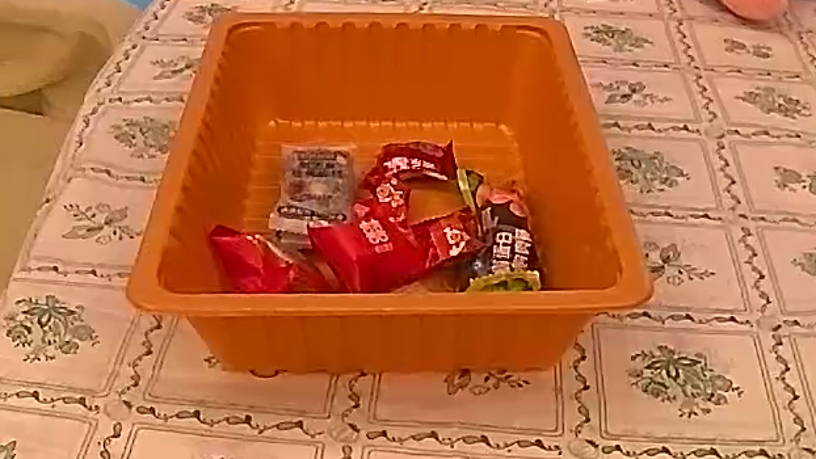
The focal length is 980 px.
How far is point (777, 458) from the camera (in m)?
0.407
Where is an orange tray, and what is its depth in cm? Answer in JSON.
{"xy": [486, 84], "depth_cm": 60.0}
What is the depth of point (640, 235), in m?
0.532
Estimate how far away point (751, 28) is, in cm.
73.9
